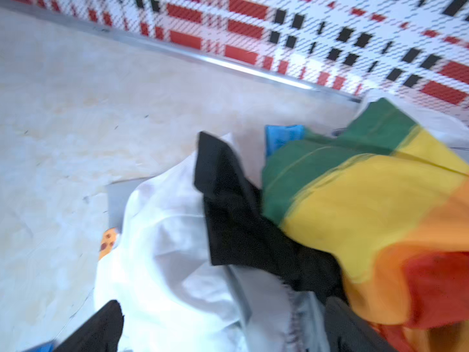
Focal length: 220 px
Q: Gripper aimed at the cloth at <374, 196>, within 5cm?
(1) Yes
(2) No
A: (2) No
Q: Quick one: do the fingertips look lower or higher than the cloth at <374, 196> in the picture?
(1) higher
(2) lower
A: (2) lower
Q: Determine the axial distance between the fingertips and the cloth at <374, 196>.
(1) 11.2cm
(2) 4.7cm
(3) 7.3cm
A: (3) 7.3cm
